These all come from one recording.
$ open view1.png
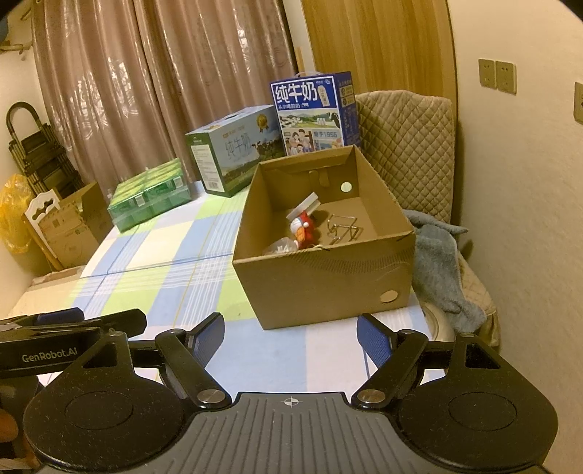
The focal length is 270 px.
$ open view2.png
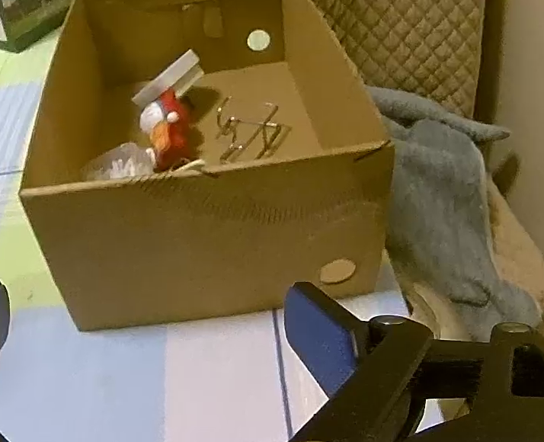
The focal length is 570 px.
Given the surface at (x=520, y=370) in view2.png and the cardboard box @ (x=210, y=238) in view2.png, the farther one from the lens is the cardboard box @ (x=210, y=238) in view2.png.
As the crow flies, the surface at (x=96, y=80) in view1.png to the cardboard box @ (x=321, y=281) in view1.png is 202.0 cm.
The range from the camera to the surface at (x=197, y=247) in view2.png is 33.9 cm.
